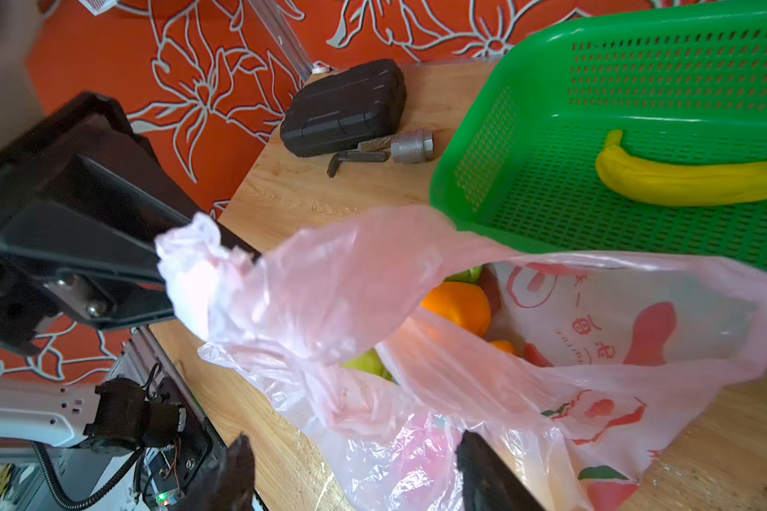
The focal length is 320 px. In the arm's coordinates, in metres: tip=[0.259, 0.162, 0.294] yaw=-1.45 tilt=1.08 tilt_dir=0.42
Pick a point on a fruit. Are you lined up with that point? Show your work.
Fruit: pixel (646, 181)
Where the gripper would land if lowered straight down: (501, 469)
Gap right in the image ≈ 0.188 m
Gap up in the image ≈ 0.229 m
Image right, in the arm's axes = (cos(yaw), sin(yaw)) = (cos(-1.45), sin(-1.45)) = (0.121, -0.993)
Image up, in the arm's axes = (-sin(yaw), cos(yaw)) = (0.993, 0.121)
Move = gap right · image right + gap up · image up = 0.188 · (0.121, -0.993) + 0.229 · (0.993, 0.121) = (0.250, -0.159) m
New position = tip + move = (0.259, 0.162) + (0.250, -0.159) = (0.509, 0.003) m
Length of the move = √(0.250² + (-0.159)²) = 0.296 m
Lined up (within 0.02 m)? 0.296 ≥ 0.02, so no
